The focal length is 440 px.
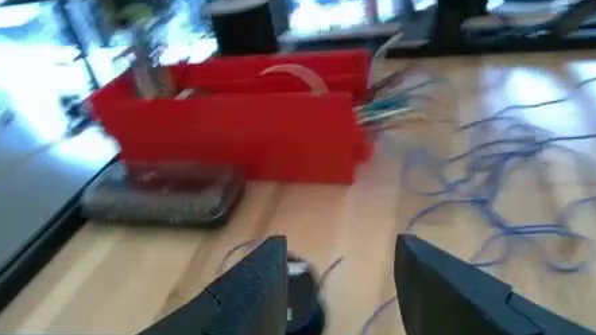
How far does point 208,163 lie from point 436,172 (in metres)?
0.230

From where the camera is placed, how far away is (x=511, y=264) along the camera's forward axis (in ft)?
1.042

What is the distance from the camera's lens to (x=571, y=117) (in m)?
0.474

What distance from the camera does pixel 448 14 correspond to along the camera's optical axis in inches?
25.43

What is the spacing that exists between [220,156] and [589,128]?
381 mm

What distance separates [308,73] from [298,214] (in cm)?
15.3

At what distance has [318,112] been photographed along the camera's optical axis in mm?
385

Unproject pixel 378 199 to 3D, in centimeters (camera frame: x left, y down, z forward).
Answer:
(-7.5, 3.0, 40.6)

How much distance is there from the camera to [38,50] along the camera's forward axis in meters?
3.353

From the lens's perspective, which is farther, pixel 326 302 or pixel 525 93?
pixel 525 93

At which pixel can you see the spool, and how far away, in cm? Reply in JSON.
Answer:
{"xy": [304, 318], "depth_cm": 28.6}

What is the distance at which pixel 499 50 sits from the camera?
0.650 meters

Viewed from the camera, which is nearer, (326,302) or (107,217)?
(326,302)

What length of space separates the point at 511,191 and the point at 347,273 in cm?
17.1

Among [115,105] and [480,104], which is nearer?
[115,105]

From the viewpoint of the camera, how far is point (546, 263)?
314mm

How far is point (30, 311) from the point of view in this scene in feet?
1.140

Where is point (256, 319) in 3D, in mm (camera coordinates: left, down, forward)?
(7, 24, 69)
